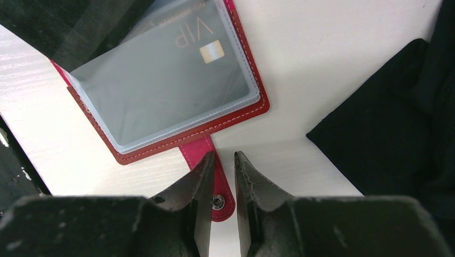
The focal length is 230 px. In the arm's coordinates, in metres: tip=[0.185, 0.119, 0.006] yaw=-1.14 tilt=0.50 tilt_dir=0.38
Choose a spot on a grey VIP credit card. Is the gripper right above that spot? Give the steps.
Grey VIP credit card: pixel (171, 80)
Spot straight below the gripper: (223, 153)
Gap right in the picture ≈ -0.028 m
Gap up in the picture ≈ 0.049 m
Picture right, in the arm's axes = (cos(yaw), sin(yaw)) = (cos(-1.14), sin(-1.14)) = (0.418, -0.909)
Picture up, in the arm's axes = (-sin(yaw), cos(yaw)) = (0.909, 0.418)
Move = gap right × picture right + gap up × picture up = -0.028 × (0.418, -0.909) + 0.049 × (0.909, 0.418) = (0.033, 0.046) m
Goal = tip + move = (0.185, 0.119) + (0.033, 0.046) = (0.218, 0.165) m
Distance to move = √(0.033² + 0.046²) = 0.057 m
Lined up (within 0.02 m)? 0.057 ≥ 0.02, so no
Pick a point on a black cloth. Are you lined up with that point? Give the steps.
Black cloth: pixel (384, 137)
Spot straight below the gripper: (223, 153)
Gap right in the picture ≈ 0.097 m
Gap up in the picture ≈ 0.014 m
Picture right, in the arm's axes = (cos(yaw), sin(yaw)) = (cos(-1.14), sin(-1.14)) = (0.418, -0.909)
Picture up, in the arm's axes = (-sin(yaw), cos(yaw)) = (0.909, 0.418)
Move = gap right × picture right + gap up × picture up = 0.097 × (0.418, -0.909) + 0.014 × (0.909, 0.418) = (0.053, -0.082) m
Goal = tip + move = (0.185, 0.119) + (0.053, -0.082) = (0.238, 0.037) m
Distance to move = √(0.053² + (-0.082)²) = 0.098 m
Lined up (within 0.02 m)? 0.098 ≥ 0.02, so no
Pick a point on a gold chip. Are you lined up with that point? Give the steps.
Gold chip: pixel (212, 52)
Spot straight below the gripper: (223, 153)
Gap right in the picture ≈ -0.005 m
Gap up in the picture ≈ 0.064 m
Picture right, in the arm's axes = (cos(yaw), sin(yaw)) = (cos(-1.14), sin(-1.14)) = (0.418, -0.909)
Picture up, in the arm's axes = (-sin(yaw), cos(yaw)) = (0.909, 0.418)
Move = gap right × picture right + gap up × picture up = -0.005 × (0.418, -0.909) + 0.064 × (0.909, 0.418) = (0.056, 0.031) m
Goal = tip + move = (0.185, 0.119) + (0.056, 0.031) = (0.241, 0.150) m
Distance to move = √(0.056² + 0.031²) = 0.064 m
Lined up (within 0.02 m)? 0.064 ≥ 0.02, so no
